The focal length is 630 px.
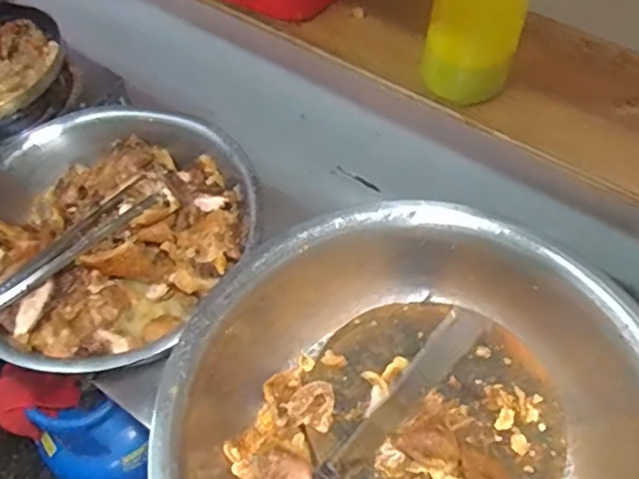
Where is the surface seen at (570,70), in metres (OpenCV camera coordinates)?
(0.210, -0.142, 0.536)

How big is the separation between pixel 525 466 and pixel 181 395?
0.389 m

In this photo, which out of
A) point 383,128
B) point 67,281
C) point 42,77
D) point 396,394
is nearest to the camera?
point 396,394

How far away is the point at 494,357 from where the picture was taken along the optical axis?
784 mm

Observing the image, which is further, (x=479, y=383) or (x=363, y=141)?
(x=363, y=141)

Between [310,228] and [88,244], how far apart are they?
301mm

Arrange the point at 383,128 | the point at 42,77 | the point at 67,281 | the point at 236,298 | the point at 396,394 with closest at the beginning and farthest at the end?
the point at 396,394, the point at 236,298, the point at 67,281, the point at 42,77, the point at 383,128

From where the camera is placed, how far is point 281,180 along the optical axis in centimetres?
128.2

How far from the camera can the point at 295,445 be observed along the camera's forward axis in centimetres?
79.0

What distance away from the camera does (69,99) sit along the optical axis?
105.7 cm

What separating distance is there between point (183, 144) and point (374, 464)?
0.547 metres

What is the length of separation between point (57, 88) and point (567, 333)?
2.721ft

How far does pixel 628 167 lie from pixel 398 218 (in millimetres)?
349

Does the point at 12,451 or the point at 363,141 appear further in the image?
the point at 12,451

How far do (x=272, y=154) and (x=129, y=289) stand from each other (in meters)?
0.507

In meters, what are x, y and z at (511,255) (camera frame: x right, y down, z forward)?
(0.238, 0.019, 0.792)

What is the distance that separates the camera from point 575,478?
2.515ft

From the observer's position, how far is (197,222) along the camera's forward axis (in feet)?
2.858

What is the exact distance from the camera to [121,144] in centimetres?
96.9

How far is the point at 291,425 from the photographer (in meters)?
0.793

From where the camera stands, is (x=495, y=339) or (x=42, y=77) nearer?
(x=495, y=339)

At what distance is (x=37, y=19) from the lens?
1.067 meters

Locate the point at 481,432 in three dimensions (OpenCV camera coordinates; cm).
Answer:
(18.6, 22.2, 73.4)
